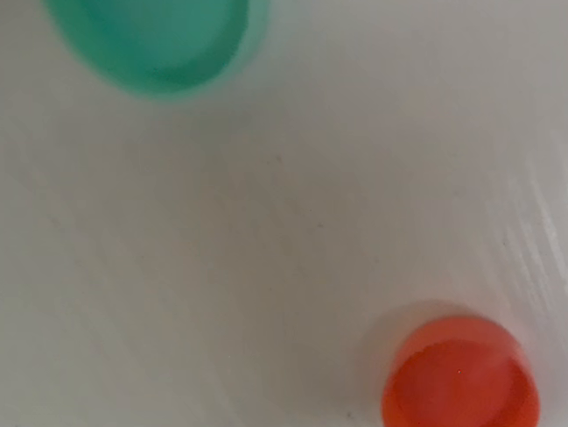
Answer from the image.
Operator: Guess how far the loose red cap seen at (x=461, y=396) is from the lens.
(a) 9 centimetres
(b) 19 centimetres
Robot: a
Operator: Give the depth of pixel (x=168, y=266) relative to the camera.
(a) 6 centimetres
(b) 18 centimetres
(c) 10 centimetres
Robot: c
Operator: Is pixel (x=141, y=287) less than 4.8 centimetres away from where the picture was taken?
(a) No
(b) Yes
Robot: a
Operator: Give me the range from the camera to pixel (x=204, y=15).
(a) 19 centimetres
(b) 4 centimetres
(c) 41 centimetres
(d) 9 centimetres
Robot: d
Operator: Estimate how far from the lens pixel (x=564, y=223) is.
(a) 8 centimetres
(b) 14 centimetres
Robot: a
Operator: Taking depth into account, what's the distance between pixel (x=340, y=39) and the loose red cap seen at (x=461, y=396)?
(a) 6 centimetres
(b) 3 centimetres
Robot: a
